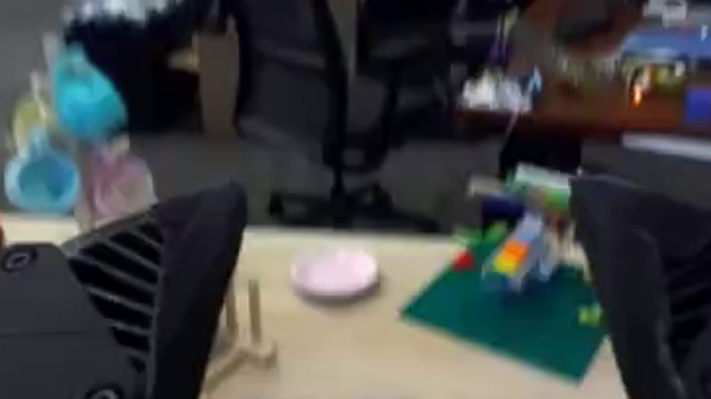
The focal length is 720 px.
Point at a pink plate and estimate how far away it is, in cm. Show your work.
Pixel: (337, 274)
Endpoints: (292, 274), (377, 274)
Size in pixels = 377 - 292 = 85 px
Physical size ~ 7.6 cm
Depth = focal length * physical size / size in pixels = 720 * 7.6 / 85 = 64.4 cm
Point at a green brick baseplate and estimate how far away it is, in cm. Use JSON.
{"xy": [523, 308], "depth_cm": 62.1}
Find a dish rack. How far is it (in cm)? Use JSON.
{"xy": [249, 331], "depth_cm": 58.6}
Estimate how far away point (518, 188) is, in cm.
61.5
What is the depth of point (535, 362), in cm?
55.4
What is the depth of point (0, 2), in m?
4.608
